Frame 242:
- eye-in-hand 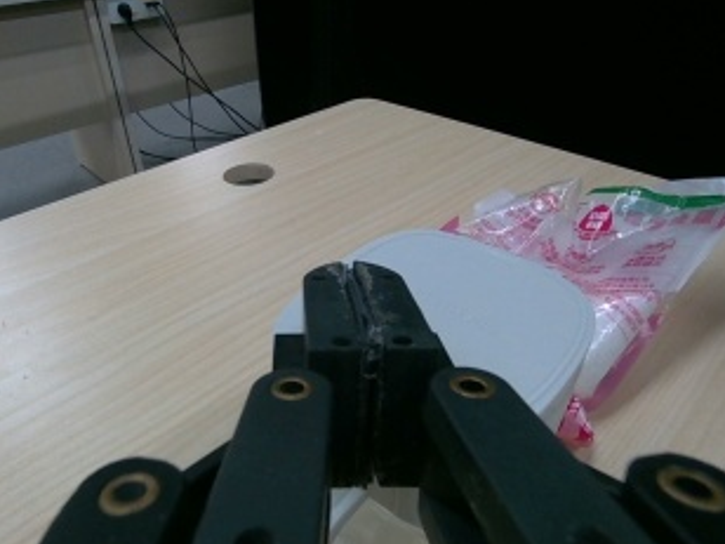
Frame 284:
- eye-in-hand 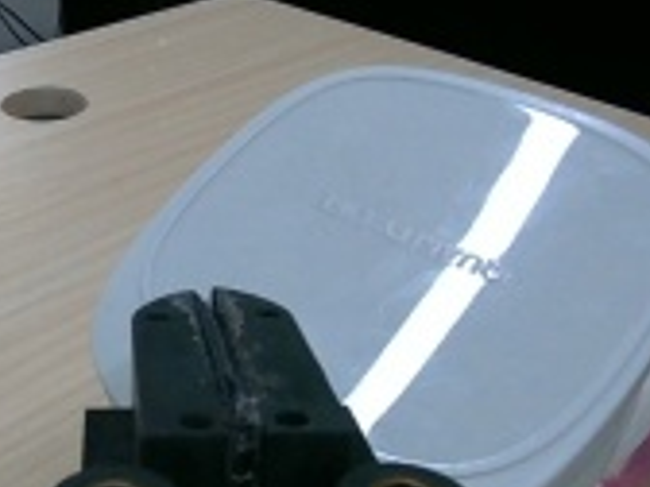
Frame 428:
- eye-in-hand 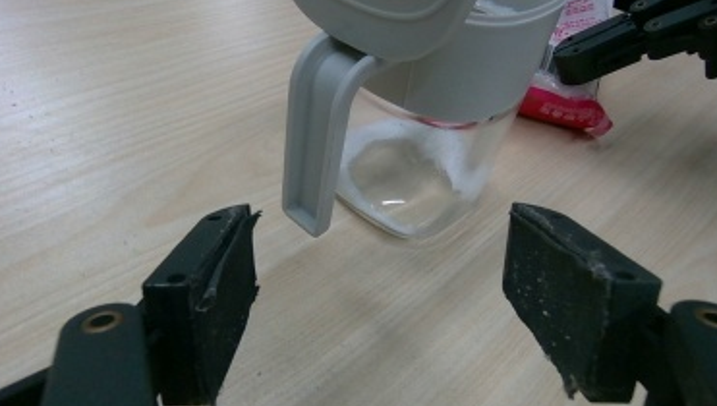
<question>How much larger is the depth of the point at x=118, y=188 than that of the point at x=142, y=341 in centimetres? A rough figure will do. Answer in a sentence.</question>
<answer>How much farther the point at x=118, y=188 is than the point at x=142, y=341 from the camera: 14 cm.</answer>
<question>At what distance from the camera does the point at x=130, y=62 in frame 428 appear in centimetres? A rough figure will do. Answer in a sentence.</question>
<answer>The z-distance from the camera to the point at x=130, y=62 in frame 428 is 28 cm.</answer>
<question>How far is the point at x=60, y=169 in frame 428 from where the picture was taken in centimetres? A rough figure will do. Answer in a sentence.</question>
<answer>The distance between the lens and the point at x=60, y=169 in frame 428 is 20 cm.</answer>
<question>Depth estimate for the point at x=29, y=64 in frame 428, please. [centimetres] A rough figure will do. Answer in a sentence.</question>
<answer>The camera sees the point at x=29, y=64 in frame 428 at a depth of 26 cm.</answer>
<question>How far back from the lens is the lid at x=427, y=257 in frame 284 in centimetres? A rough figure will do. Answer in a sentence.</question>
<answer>The camera depth at the lid at x=427, y=257 in frame 284 is 17 cm.</answer>
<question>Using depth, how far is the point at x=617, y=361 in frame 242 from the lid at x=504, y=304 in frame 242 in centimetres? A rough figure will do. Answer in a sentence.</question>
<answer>Taking depth into account, the point at x=617, y=361 in frame 242 and the lid at x=504, y=304 in frame 242 are 12 cm apart.</answer>
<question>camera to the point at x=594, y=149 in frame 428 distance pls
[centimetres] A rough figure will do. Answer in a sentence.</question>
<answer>The point at x=594, y=149 in frame 428 has a depth from the camera of 27 cm.</answer>
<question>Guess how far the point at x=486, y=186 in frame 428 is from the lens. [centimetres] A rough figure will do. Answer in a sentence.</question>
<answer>The camera sees the point at x=486, y=186 in frame 428 at a depth of 23 cm.</answer>
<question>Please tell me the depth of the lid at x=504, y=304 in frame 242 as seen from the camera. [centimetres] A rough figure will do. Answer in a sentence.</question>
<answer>The estimated depth of the lid at x=504, y=304 in frame 242 from the camera is 17 cm.</answer>
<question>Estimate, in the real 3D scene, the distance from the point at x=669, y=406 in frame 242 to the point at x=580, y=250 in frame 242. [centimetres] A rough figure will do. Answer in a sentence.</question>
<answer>A straight line from the point at x=669, y=406 in frame 242 to the point at x=580, y=250 in frame 242 would be 10 cm long.</answer>
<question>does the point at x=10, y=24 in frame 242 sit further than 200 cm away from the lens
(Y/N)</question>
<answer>N</answer>
